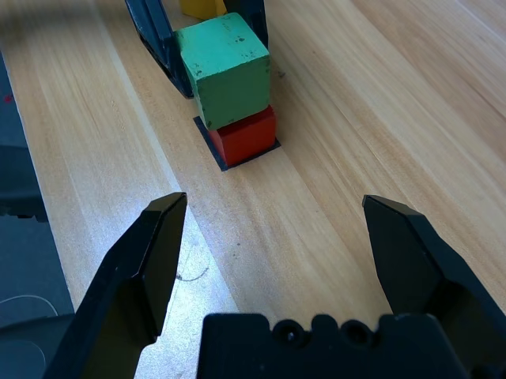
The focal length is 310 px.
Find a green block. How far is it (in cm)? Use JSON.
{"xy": [227, 61], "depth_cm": 15.6}
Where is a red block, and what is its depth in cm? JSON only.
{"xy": [241, 140], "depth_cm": 20.9}
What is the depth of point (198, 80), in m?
0.152
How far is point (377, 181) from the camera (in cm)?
22.4
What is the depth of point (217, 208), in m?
0.218
